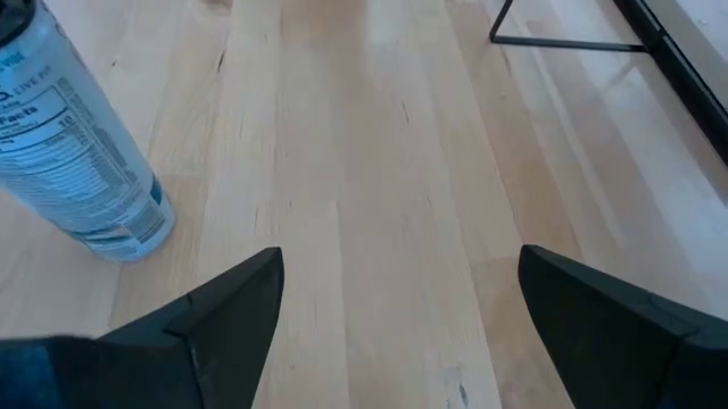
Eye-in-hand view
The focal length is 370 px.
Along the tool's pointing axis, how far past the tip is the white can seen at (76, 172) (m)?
0.058 m
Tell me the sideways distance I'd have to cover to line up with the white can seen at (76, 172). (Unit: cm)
13.6 cm left
